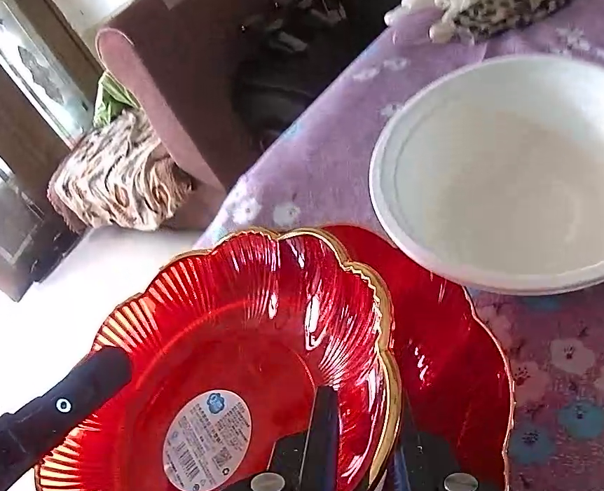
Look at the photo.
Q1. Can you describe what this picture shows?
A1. Black gripper jaws are at two shiny red scalloped plates with gold rims, next to a white bowl on a purple flowered tablecloth, with a brown armchair or sofa in the background.

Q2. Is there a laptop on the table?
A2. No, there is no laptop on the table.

Q3. Give me the depth of the white bowl located at (527, 169).
A3. 0.221 m

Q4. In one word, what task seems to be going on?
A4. Grasping

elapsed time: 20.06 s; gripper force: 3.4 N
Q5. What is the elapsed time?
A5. The elapsed time is 20.06 s.

